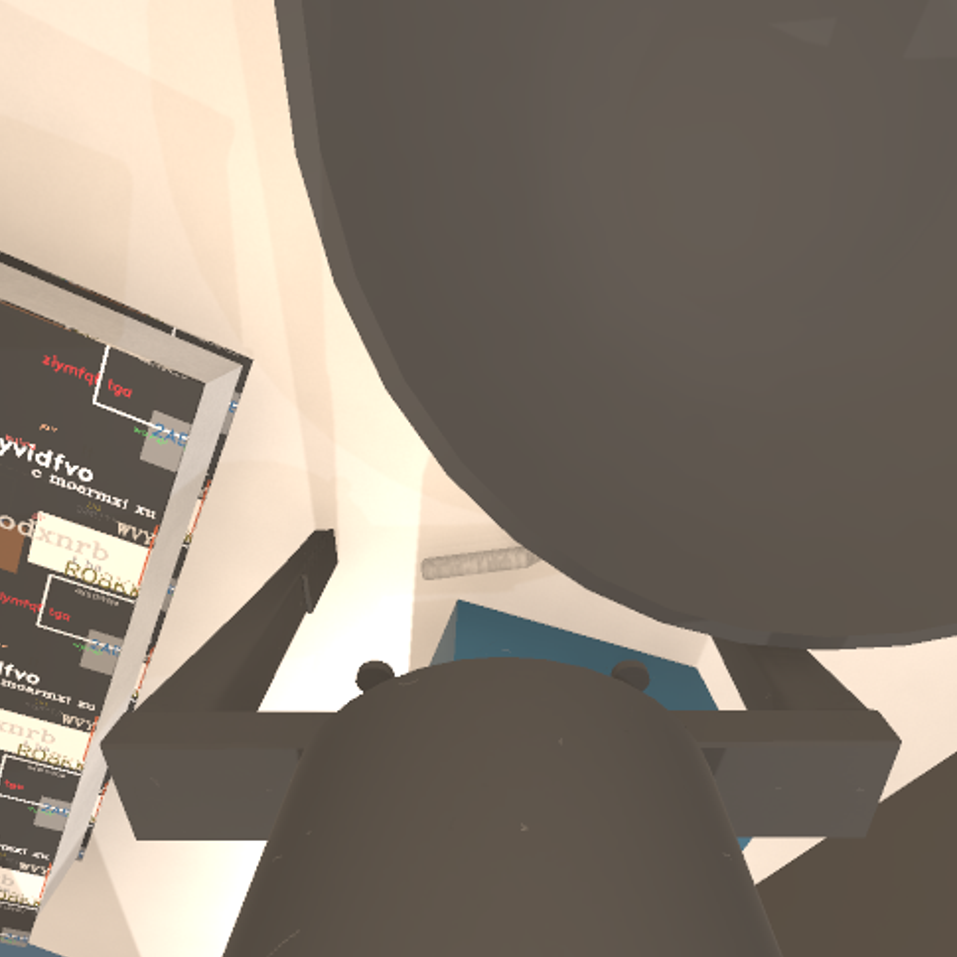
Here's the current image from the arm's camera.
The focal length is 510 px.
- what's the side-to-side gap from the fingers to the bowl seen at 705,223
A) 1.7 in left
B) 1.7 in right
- B
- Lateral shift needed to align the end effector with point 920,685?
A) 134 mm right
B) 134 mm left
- A
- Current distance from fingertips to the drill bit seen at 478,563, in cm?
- 0.8 cm
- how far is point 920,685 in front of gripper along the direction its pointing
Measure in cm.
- 0.7 cm
